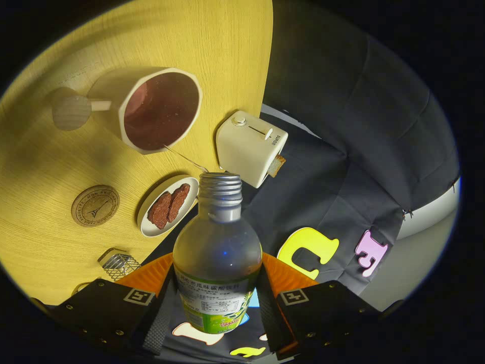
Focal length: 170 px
distance the surface at <114, 264> and the surface at <220, 292>
Give it in centimeters. Leave out the unit. -> 35.2
distance the surface at <168, 240> and the surface at <113, 292>
Give it in centimeters. Leave out the unit. -> 66.7
distance the surface at <169, 167> and the surface at <252, 288>
Give it in centimeters. Leave out the unit. -> 30.6
If I'm looking through this camera, how far away is the surface at <169, 167> (centimeters)? Leave out the unit. -> 32.5
depth check: the surface at <220, 292> vs the surface at <114, 264>, which is farther -> surface at <114, 264>
How much distance separates the camera from the surface at <113, 292> (centimeters)? Leave out the unit. -> 4.7
